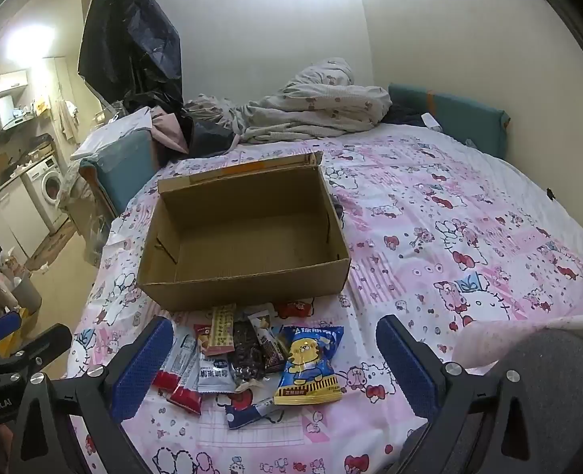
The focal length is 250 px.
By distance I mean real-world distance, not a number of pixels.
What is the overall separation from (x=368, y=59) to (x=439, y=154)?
127.2cm

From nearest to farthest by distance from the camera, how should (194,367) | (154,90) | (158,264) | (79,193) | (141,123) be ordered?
(194,367)
(158,264)
(79,193)
(141,123)
(154,90)

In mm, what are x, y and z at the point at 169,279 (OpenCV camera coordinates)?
(-205, 70, 377)

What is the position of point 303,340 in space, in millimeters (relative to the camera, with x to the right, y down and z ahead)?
(14, 113, 255)

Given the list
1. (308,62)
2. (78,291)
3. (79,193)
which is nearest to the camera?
(79,193)

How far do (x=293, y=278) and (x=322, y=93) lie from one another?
980 mm

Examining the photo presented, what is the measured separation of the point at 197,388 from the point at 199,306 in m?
0.14

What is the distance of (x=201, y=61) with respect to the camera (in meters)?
1.33

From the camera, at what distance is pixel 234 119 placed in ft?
4.00

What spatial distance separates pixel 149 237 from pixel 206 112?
3.397 feet

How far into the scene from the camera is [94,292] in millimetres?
412

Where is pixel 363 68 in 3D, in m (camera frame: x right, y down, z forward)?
(0.569, -1.288, 1.512)

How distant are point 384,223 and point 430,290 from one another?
17.7 cm

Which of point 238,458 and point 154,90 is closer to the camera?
point 238,458

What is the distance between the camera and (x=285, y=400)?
203 mm

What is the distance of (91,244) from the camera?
68.3 centimetres

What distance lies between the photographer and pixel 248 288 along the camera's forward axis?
306 millimetres

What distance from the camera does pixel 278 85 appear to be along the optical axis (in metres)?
1.51

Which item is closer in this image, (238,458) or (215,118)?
(238,458)

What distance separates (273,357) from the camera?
0.26 meters

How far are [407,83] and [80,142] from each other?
3.54 metres

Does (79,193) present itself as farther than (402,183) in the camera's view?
Yes

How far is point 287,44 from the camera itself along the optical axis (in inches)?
53.34
